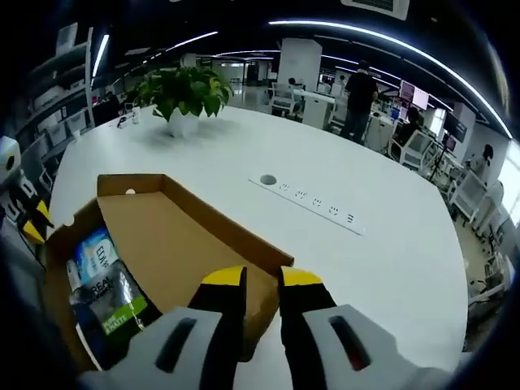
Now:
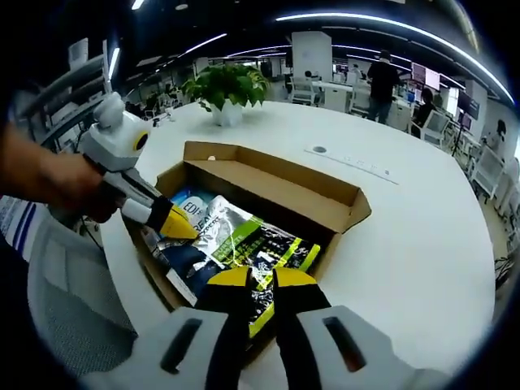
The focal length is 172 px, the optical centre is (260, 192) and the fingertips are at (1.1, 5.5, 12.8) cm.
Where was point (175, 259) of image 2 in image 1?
[80, 317]
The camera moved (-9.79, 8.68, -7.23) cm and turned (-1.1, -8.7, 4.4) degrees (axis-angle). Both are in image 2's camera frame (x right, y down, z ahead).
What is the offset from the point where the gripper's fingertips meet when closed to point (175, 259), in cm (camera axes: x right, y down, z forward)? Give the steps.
Match in image 1: (80, 317)
Lens distortion: too large to triangulate
Depth by eye ≈ 16.7 cm
Right of the camera ≈ -9.6 cm
Down from the camera ≈ 7.7 cm
From the fingertips = (right, down, depth) - fingertips = (-9.6, 7.7, 16.7) - (1.1, 5.5, 12.8) = (-10.7, 2.2, 3.9) cm
Between the fingers? no
